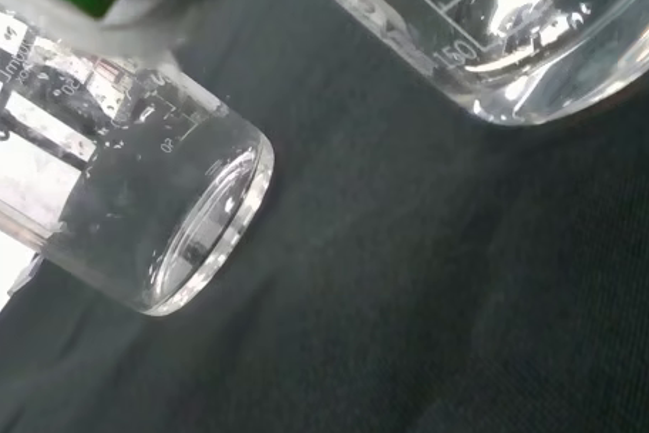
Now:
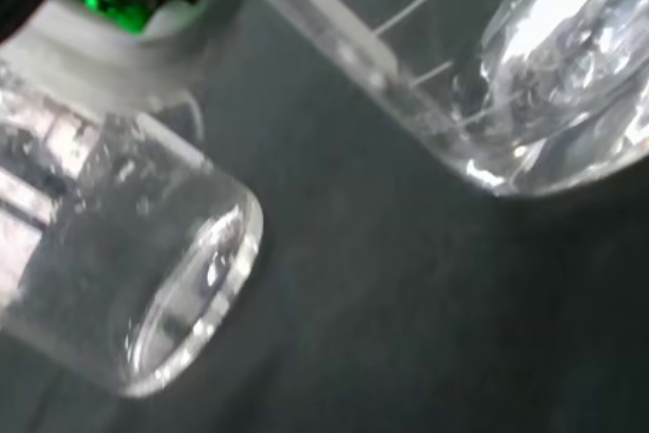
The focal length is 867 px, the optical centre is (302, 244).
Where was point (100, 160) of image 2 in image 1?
[127, 103]
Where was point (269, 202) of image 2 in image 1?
[280, 142]
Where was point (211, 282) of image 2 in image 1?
[228, 214]
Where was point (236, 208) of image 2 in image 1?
[250, 148]
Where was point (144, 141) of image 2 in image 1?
[164, 87]
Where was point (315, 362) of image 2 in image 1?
[306, 285]
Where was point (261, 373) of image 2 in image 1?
[262, 295]
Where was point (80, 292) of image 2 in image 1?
[107, 222]
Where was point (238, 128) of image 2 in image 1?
[258, 72]
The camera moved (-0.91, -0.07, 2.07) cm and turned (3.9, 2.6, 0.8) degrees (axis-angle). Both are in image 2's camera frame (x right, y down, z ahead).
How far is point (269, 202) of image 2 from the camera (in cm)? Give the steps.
In image 1: (280, 142)
Lens distortion: small
With the camera's turn undone = (280, 142) rotated by (-3.9, -2.6, -0.8) degrees = (240, 202)
Shift in x = 240 - 269 = -29 px
Pixels from centre = 240 - 302 = -62 px
Depth = (focal length * move right - pixels from centre * move ahead) / shift = (867 * (-0.91) - (-62) * 2.07) / (-29) = (-788.97 - (-128.34)) / (-29) = -660.63 / (-29) = 22.8 cm
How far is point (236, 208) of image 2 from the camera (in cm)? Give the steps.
In image 1: (250, 148)
Lens distortion: small
With the camera's turn undone = (250, 148) rotated by (-3.9, -2.6, -0.8) degrees = (210, 208)
Shift in x = 210 - 236 = -26 px
Pixels from centre = 210 - 302 = -92 px
Depth = (focal length * move right - pixels from centre * move ahead) / shift = (867 * (-0.91) - (-92) * 2.07) / (-26) = (-788.97 - (-190.44)) / (-26) = -598.53 / (-26) = 23.0 cm
